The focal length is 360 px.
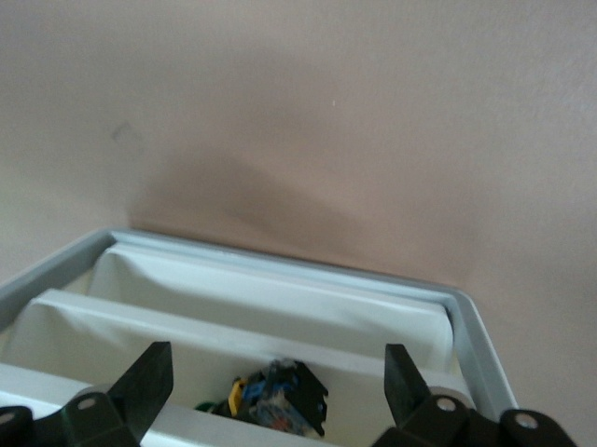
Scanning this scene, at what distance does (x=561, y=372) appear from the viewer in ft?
0.86

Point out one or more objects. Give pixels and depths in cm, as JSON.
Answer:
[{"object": "yellow cap", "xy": [236, 398], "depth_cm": 18.5}, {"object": "pulled-out white drawer", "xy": [280, 270], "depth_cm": 25.9}]

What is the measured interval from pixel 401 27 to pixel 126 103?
18.6 centimetres

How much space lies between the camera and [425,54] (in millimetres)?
199

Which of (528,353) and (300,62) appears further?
(528,353)

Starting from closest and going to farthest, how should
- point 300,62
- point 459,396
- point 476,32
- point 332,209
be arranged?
point 459,396, point 476,32, point 300,62, point 332,209

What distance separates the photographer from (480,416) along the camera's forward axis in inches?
4.21

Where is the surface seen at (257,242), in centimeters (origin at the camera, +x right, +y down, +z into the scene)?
(-3.3, 1.1, 27.4)

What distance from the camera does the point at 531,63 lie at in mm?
190

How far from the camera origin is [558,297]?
0.24 metres

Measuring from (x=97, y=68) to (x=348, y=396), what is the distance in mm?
262

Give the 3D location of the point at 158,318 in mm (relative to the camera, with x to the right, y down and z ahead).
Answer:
(-82, 52, 206)

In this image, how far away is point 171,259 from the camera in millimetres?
264

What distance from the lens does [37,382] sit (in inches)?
6.28

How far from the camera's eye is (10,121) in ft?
0.91

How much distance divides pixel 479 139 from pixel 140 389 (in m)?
0.21

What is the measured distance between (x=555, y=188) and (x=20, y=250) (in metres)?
0.43

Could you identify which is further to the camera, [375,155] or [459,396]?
[375,155]
